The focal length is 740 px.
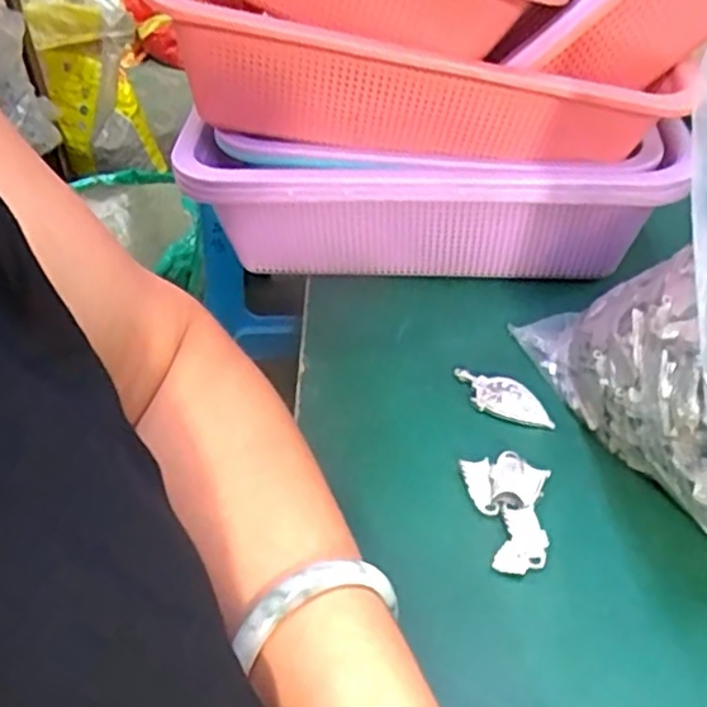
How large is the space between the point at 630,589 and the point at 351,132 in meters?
0.28

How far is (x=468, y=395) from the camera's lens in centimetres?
40.3

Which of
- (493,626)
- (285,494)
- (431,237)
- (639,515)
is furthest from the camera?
(431,237)

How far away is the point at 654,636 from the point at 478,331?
20.3cm

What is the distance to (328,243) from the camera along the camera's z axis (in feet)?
1.51

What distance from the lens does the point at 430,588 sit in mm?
321

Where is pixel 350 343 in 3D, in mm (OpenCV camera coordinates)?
(-2, -6, 441)

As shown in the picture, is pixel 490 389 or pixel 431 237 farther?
pixel 431 237

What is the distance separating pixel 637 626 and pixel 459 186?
236 mm

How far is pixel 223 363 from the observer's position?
31.4 cm

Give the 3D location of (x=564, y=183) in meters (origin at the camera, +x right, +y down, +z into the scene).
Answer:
(0.115, -0.093, 0.402)

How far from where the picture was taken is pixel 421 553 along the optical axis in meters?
0.33

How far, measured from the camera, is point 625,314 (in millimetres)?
367

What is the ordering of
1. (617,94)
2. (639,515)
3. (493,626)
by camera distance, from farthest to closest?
(617,94)
(639,515)
(493,626)

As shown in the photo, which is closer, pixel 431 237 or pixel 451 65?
pixel 451 65

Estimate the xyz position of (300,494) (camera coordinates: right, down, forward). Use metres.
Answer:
(-0.020, 0.054, 0.280)

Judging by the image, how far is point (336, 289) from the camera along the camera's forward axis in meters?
0.48

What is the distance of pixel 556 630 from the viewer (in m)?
0.30

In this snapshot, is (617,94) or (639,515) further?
(617,94)

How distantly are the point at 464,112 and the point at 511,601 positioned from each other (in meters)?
0.25

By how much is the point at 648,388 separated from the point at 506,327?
0.14m

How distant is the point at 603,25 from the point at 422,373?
202 mm

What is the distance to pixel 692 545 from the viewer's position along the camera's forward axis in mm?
328
